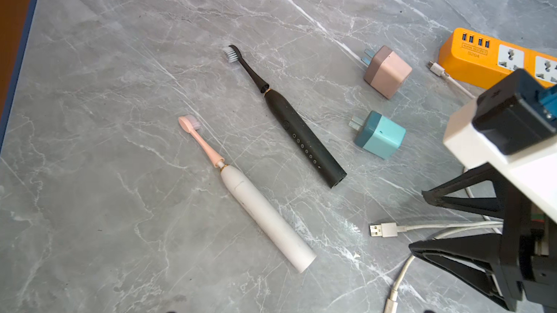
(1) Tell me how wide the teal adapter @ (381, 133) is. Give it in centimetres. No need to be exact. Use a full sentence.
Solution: A gripper closing on the teal adapter @ (381, 133) needs an opening of about 4 centimetres.
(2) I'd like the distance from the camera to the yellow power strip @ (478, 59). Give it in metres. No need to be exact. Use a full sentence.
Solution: Relative to the camera, the yellow power strip @ (478, 59) sits at a depth of 0.32 metres.
